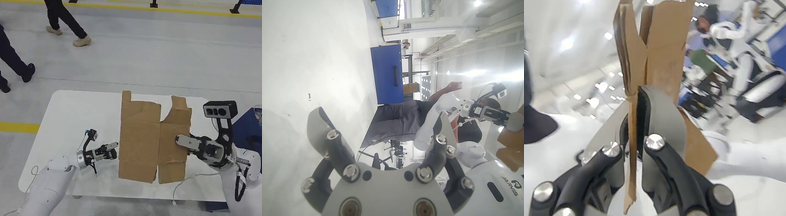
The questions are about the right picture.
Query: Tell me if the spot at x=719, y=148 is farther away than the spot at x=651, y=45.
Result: yes
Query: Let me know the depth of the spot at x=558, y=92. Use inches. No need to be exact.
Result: 239 inches
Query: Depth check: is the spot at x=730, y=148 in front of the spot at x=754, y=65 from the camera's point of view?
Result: yes
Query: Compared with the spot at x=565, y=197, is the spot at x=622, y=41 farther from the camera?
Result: yes
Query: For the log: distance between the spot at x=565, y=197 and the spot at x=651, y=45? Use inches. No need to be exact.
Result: 4 inches
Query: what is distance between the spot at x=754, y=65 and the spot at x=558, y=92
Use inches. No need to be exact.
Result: 227 inches
